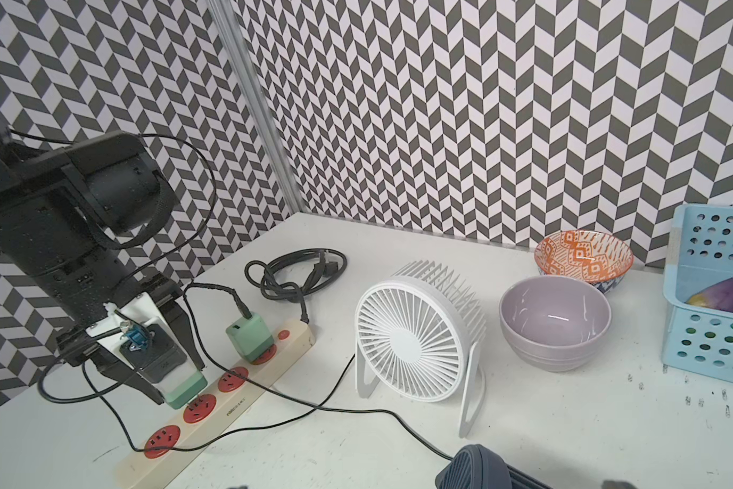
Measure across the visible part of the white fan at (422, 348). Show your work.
Actual span: about 12.3 cm
Edges: (357, 349), (479, 348)
Apparent span = sqrt((479 - 357)^2 + (349 - 348)^2) = 122 px
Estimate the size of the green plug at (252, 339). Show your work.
Actual span: about 5.1 cm
Edges: (239, 318), (262, 354)
Apparent span = sqrt((262 - 239)^2 + (354 - 318)^2) = 43 px
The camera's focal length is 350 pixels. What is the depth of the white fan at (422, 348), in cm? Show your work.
Depth = focal length * actual span / apparent span = 350 * 12.3 / 122 = 35.3 cm
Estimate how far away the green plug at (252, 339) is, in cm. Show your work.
Depth = focal length * actual span / apparent span = 350 * 5.1 / 43 = 41.5 cm
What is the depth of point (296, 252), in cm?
68.0
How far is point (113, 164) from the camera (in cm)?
29.1
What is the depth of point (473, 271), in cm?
56.8
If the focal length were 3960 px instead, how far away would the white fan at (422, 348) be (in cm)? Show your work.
Depth = focal length * actual span / apparent span = 3960 * 12.3 / 122 = 399.2 cm
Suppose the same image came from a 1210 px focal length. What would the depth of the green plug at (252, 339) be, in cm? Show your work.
Depth = focal length * actual span / apparent span = 1210 * 5.1 / 43 = 143.5 cm
